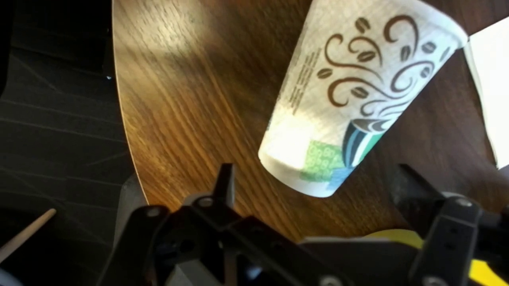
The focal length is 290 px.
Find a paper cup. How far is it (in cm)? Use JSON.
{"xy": [377, 45], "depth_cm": 13.7}
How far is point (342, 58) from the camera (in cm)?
14.4
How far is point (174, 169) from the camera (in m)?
0.233
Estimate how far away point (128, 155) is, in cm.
137.7
